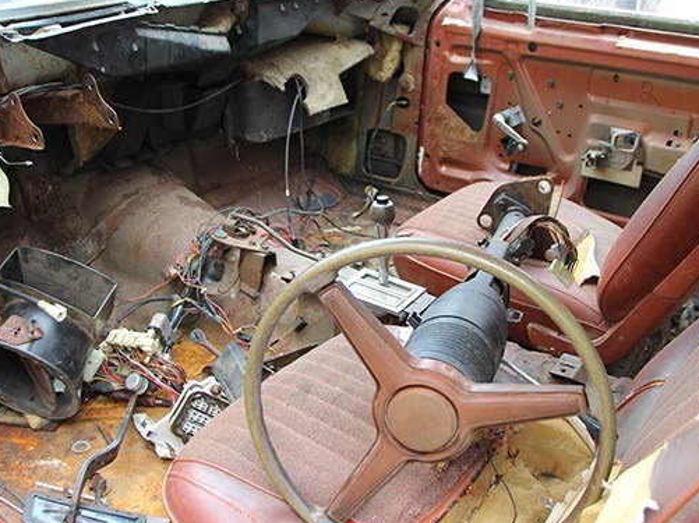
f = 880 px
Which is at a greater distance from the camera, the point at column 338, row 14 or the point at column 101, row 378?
the point at column 338, row 14
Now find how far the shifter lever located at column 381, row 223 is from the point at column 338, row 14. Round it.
about 3ft
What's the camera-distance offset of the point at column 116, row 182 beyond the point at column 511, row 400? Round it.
about 4ft
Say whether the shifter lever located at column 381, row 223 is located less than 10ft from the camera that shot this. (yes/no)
yes
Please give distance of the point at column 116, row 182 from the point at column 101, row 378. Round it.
about 2ft
